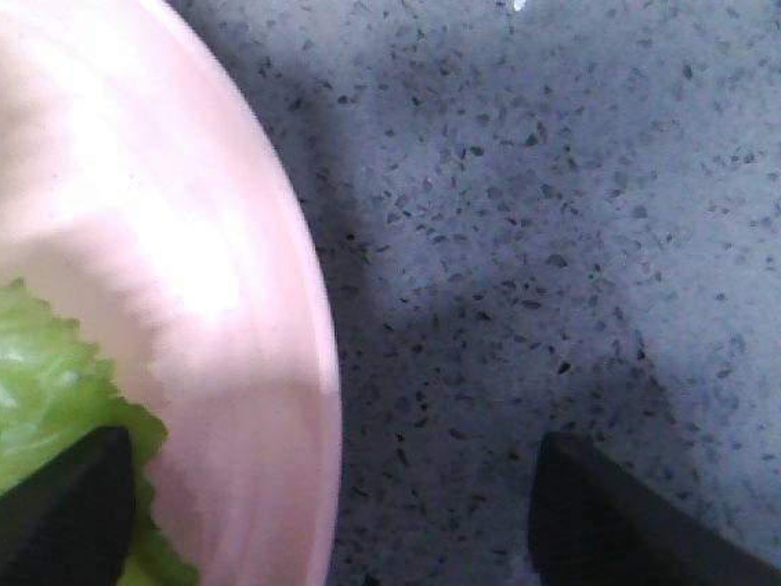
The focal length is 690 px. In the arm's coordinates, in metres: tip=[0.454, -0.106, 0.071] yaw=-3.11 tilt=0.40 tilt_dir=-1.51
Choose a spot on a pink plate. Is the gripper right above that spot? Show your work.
Pink plate: pixel (97, 165)
Where the gripper would land: (340, 482)
Error right in the picture ≈ -0.047 m
Error up in the picture ≈ 0.058 m
Picture right, in the arm's axes = (cos(yaw), sin(yaw)) = (cos(-3.11), sin(-3.11)) = (-1.000, -0.032)
Picture up, in the arm's axes = (-sin(yaw), cos(yaw)) = (0.032, -1.000)
Move = error right × picture right + error up × picture up = -0.047 × (-1.000, -0.032) + 0.058 × (0.032, -1.000) = (0.049, -0.056) m
Goal = tip + move = (0.454, -0.106) + (0.049, -0.056) = (0.503, -0.162) m
Distance to move = √(0.049² + (-0.056)²) = 0.074 m
Lined up (within 0.02 m)? 0.074 ≥ 0.02, so no
